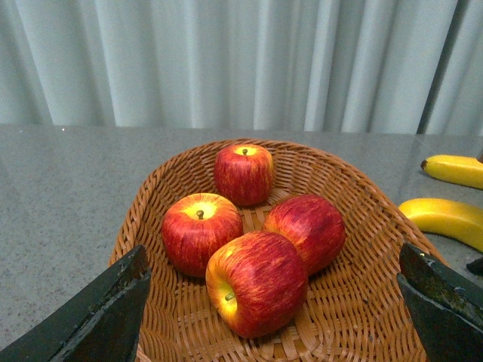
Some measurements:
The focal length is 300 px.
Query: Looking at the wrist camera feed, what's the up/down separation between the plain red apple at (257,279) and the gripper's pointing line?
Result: 0.078 m down in the tool frame.
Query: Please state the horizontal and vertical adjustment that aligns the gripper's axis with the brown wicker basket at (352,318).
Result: 0.079 m to the right and 0.139 m down in the gripper's frame.
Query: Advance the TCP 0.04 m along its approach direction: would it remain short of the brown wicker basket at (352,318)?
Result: yes
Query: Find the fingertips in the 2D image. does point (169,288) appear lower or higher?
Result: In the 2D image, point (169,288) appears lower than the fingertips.
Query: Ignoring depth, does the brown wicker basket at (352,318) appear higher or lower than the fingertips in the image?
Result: In the image, the brown wicker basket at (352,318) appears lower than the fingertips.
